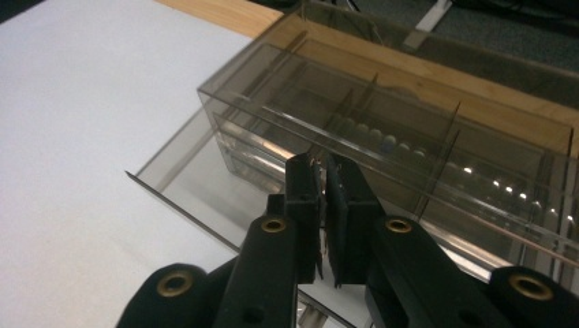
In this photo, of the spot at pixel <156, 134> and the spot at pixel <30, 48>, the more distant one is the spot at pixel <30, 48>.
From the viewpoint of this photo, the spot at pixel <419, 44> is 8.7 inches away.
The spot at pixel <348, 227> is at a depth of 3.0 inches.
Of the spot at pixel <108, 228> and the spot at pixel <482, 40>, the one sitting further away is the spot at pixel <482, 40>.
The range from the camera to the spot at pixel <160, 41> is 15.7 inches.
